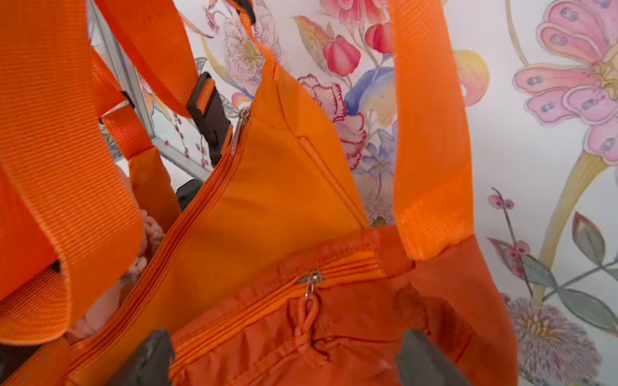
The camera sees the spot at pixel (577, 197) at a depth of 28cm.
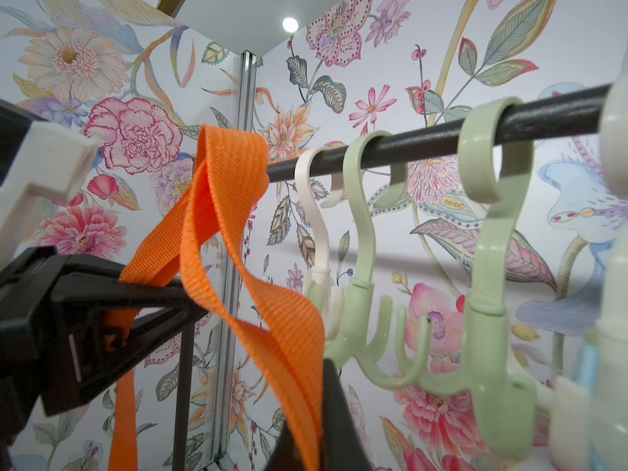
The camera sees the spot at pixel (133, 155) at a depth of 53cm.
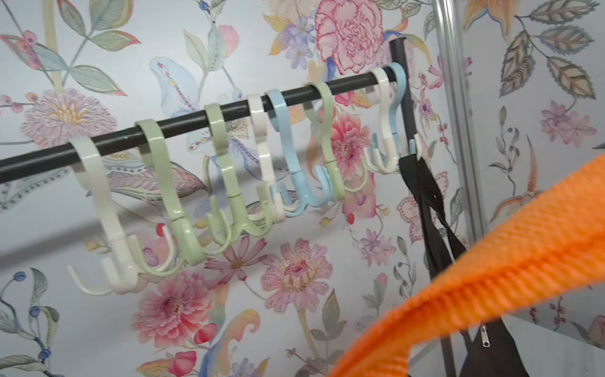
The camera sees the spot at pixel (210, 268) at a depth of 54cm.
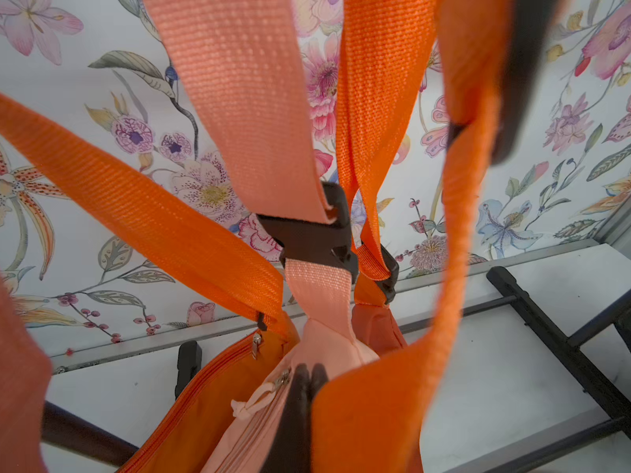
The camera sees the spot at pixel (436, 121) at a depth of 36cm.
